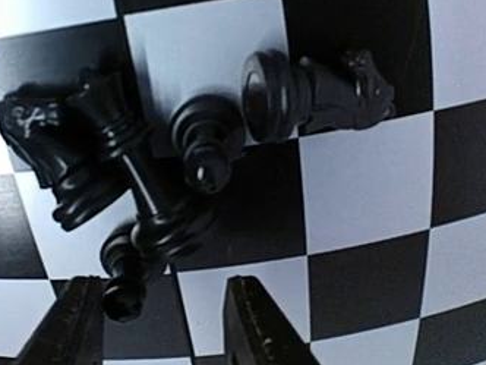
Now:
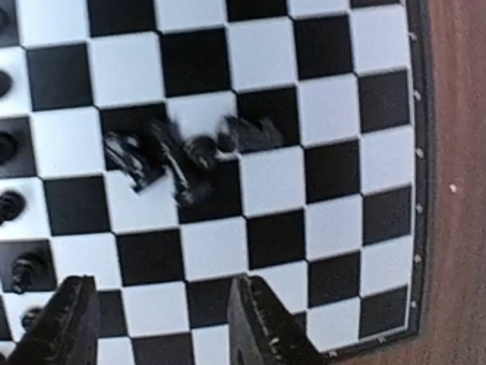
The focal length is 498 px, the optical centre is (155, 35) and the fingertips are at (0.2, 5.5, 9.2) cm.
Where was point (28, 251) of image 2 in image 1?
out of view
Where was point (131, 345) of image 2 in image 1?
out of view
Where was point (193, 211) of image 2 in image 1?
[200, 247]
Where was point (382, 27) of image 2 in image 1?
out of view
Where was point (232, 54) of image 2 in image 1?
out of view
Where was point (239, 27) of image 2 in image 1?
out of view
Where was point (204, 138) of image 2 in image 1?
[215, 103]
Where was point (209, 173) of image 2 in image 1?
[220, 185]
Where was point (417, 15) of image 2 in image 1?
out of view
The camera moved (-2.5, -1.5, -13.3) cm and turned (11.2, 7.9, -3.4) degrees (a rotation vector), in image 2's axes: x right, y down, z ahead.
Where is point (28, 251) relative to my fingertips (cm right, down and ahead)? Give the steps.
Match in image 1: out of view, so can't triangulate
Depth by eye ≈ 22.7 cm
Right of the camera ≈ -6.3 cm
Down from the camera ≈ 10.7 cm
Offset = (right, down, depth) - fingertips = (-6.3, 10.7, 22.7) - (0.2, 5.5, 9.2) = (-6.5, 5.2, 13.5) cm
Is that point where the fingertips would close? no
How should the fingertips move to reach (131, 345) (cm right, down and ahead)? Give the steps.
Match in image 1: out of view, so can't triangulate
Depth by eye ≈ 22.9 cm
Right of the camera ≈ -1.3 cm
Down from the camera ≈ 16.4 cm
Offset = (right, down, depth) - fingertips = (-1.3, 16.4, 22.9) - (0.2, 5.5, 9.2) = (-1.5, 10.9, 13.7) cm
Is that point where the fingertips would close? no
